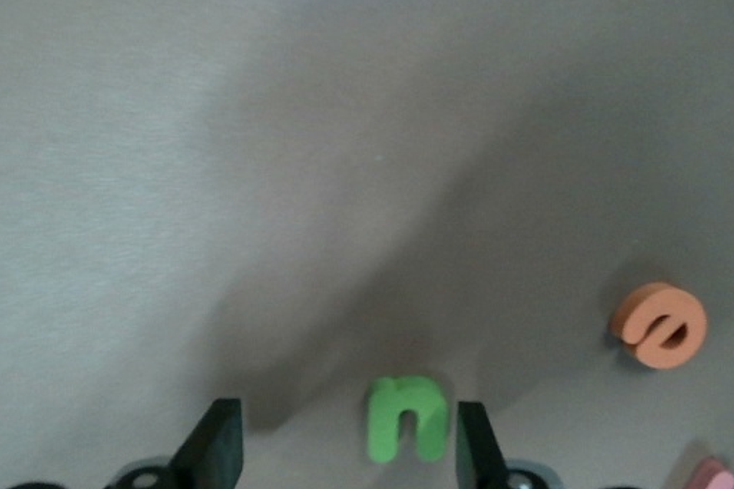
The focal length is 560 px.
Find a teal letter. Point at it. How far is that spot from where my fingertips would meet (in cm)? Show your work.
Where the fingertips would meet: at (352, 428), depth ≈ 16.4 cm
Teal letter: at (406, 395), depth ≈ 16.1 cm
Forward = object depth - fingertip depth = 16.1 - 16.4 = -0.3 cm
Right of the fingertips ≈ 1.6 cm
Down from the fingertips ≈ -1.1 cm
Straight-line distance = sqrt(forward^2 + right^2 + down^2) = sqrt((-0.3)^2 + 1.6^2 + (-1.1)^2) = 2.0 cm
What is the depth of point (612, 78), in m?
0.158
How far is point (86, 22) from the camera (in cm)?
14.3
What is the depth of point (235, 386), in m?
0.163
